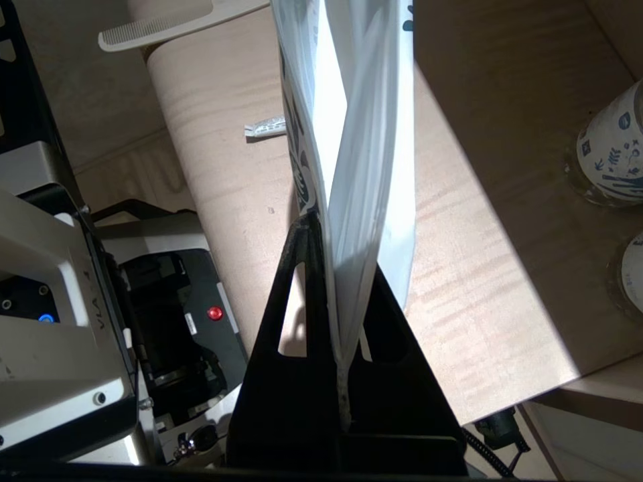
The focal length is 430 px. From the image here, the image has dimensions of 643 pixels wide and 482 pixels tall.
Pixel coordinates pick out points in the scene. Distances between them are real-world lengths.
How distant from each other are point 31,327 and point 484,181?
0.339 meters

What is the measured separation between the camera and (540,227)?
0.331 m

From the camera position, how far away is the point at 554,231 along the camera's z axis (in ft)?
1.083

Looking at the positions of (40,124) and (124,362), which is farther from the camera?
(40,124)

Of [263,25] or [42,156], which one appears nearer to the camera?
[263,25]

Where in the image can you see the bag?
(351, 133)

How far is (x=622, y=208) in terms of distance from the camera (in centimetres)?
33.5

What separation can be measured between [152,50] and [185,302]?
1.893 ft

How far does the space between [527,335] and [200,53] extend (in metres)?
0.338

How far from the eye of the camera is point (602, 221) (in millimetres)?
333

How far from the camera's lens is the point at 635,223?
333 millimetres

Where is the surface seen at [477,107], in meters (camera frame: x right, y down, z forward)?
(0.122, -0.106, 0.351)

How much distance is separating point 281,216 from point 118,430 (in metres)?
0.256

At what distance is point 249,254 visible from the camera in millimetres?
322

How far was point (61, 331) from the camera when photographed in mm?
313

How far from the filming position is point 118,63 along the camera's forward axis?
1.247 meters

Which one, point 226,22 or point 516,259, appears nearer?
point 516,259

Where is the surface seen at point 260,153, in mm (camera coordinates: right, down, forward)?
(-49, -69, 339)
